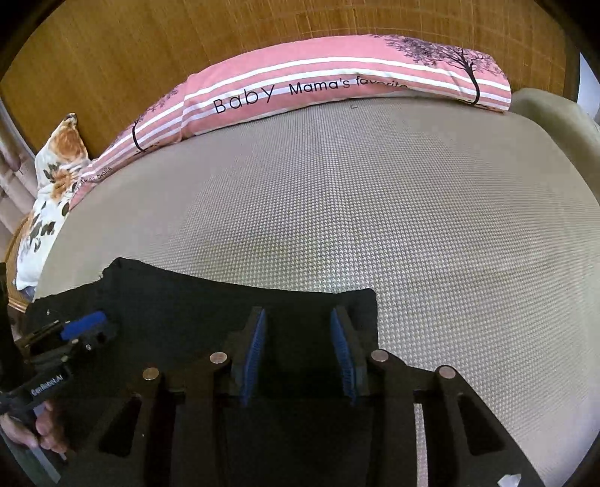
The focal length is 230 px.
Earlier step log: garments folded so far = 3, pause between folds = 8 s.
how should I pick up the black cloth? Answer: Pinch a single edge or corner gently and lift slowly so it doesn't bunch up or snag the surface underneath.
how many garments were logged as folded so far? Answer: 3 garments
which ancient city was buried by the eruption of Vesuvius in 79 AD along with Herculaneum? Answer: Pompeii was buried along with Herculaneum.
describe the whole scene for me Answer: A black piece of cloth lies on a beige textured padded surface, with a gripper reaching over it from the bottom of the view. A long pink pillow with white stripes and printed text runs along the back, in front of a wood-coloured panel, and a floral pillow is at the left. A second gripper with a hand on it is at the lower left.
Depth estimate for the point at <413, 225>, please. Use cm. Answer in JSON. Answer: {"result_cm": 15.8}
Tell me how far into the scene the point at <210, 307> sits, measured from the camera. Use cm. Answer in JSON. Answer: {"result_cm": 15.1}
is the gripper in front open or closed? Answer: Open
